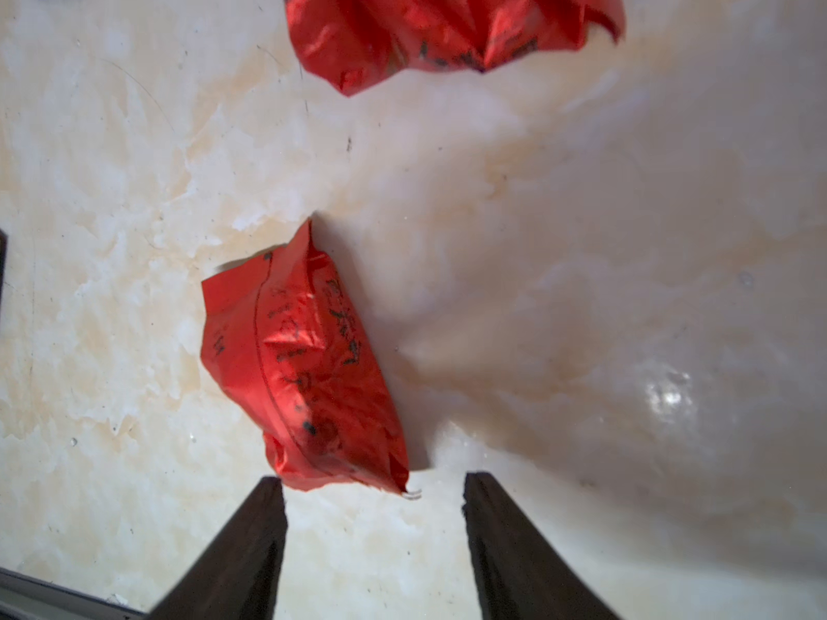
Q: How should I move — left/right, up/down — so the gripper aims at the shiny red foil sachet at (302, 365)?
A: Jog 2.0 cm left and 2.9 cm up.
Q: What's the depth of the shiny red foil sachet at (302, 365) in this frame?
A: The depth is 9.9 cm.
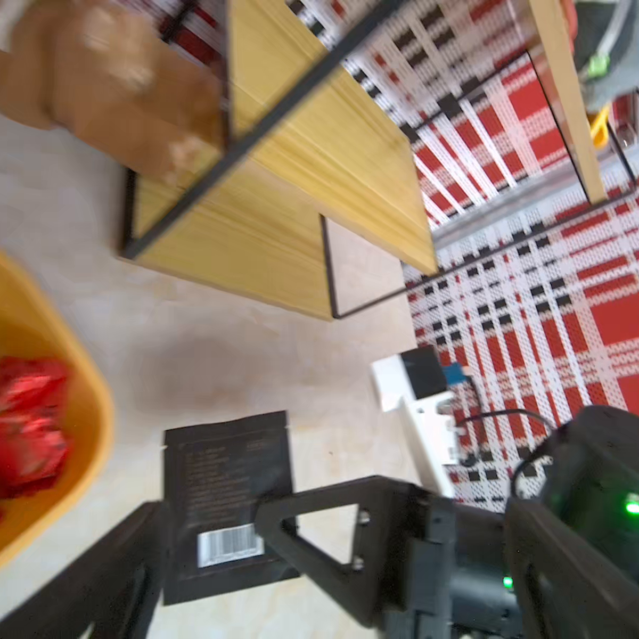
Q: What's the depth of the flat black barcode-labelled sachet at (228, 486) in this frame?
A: The depth is 21.4 cm.
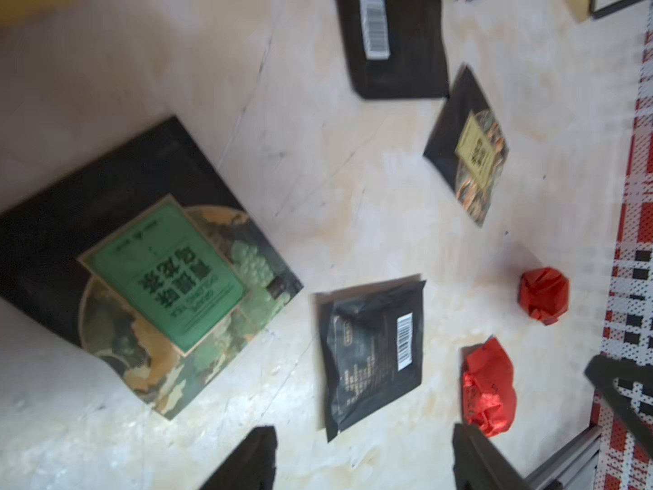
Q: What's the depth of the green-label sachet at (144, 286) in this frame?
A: The depth is 12.2 cm.
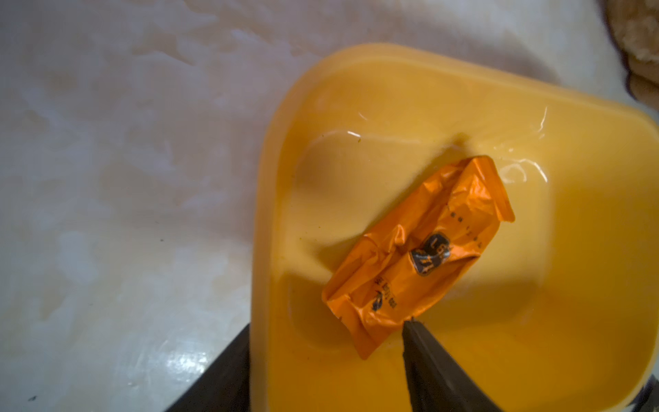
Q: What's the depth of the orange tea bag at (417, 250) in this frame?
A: The depth is 13.6 cm.
